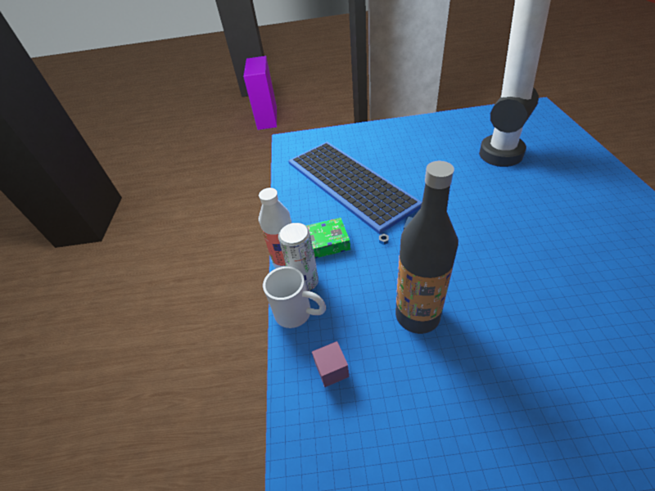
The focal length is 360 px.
Q1. Camera-to-mug at pixel (x=292, y=305) range (cm)? A rough figure will do.
A1. 59

Q2. The bottle at pixel (x=426, y=255) is how far from the camera (cm)? A rough figure will do.
A2. 47

Q3. How far into the scene is the surface at (x=485, y=141), counting from the camera (cm)? A rough figure will do.
A3. 90

